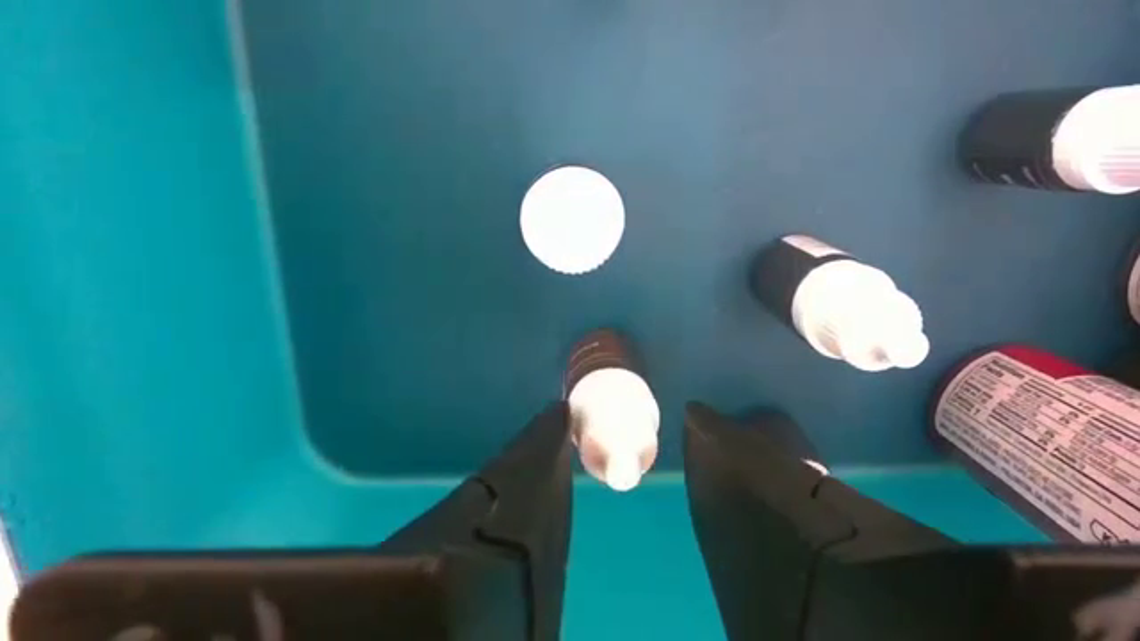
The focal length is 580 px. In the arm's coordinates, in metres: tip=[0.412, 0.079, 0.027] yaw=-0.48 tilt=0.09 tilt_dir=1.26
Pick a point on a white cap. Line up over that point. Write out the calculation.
White cap: pixel (606, 408)
Where the gripper would land: (627, 421)
Offset right in the picture ≈ -0.004 m
Offset up in the picture ≈ 0.004 m
Picture right, in the arm's axes = (cos(yaw), sin(yaw)) = (cos(-0.48), sin(-0.48)) = (0.887, -0.462)
Picture up, in the arm's axes = (-sin(yaw), cos(yaw)) = (0.462, 0.887)
Move = offset right × picture right + offset up × picture up = -0.004 × (0.887, -0.462) + 0.004 × (0.462, 0.887) = (-0.002, 0.005) m
Target = tip + move = (0.412, 0.079) + (-0.002, 0.005) = (0.410, 0.084) m
Length of the move = √((-0.002)² + 0.005²) = 0.005 m
Already lined up (within 0.02 m)? 0.005 < 0.02, so yes
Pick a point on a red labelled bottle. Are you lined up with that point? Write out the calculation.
Red labelled bottle: pixel (1042, 428)
Where the gripper would land: (627, 421)
Offset right in the picture ≈ 0.086 m
Offset up in the picture ≈ -0.005 m
Picture right, in the arm's axes = (cos(yaw), sin(yaw)) = (cos(-0.48), sin(-0.48)) = (0.887, -0.462)
Picture up, in the arm's axes = (-sin(yaw), cos(yaw)) = (0.462, 0.887)
Move = offset right × picture right + offset up × picture up = 0.086 × (0.887, -0.462) + (-0.005) × (0.462, 0.887) = (0.074, -0.044) m
Target = tip + move = (0.412, 0.079) + (0.074, -0.044) = (0.486, 0.035) m
Length of the move = √(0.074² + (-0.044)²) = 0.086 m
Lined up (within 0.02 m)? 0.086 ≥ 0.02, so no
